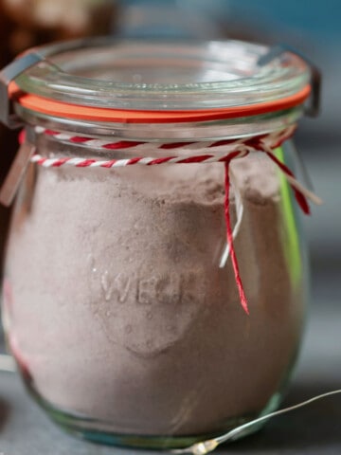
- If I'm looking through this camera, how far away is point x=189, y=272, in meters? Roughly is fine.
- Roughly 0.27 m from the viewpoint.
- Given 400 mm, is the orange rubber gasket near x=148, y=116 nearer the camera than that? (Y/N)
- Y.
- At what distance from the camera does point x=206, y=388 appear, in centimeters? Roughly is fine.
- Looks like 28 cm.
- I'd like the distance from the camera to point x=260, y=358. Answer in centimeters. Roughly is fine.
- Estimated at 28 cm.
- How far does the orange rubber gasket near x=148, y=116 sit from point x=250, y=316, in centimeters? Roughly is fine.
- The distance is about 5 cm.
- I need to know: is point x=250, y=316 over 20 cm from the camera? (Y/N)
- Y.
